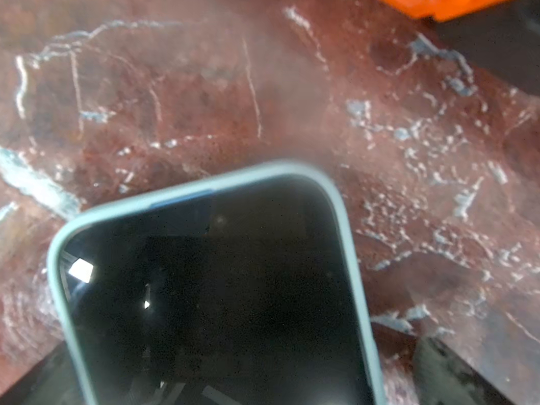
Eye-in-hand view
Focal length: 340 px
**left or right of the gripper, the phone?
A: left
B: right**
A

**Vertical offset of the phone w.r.t. gripper axis, gripper frame. A rough figure will do.**
up 2 centimetres

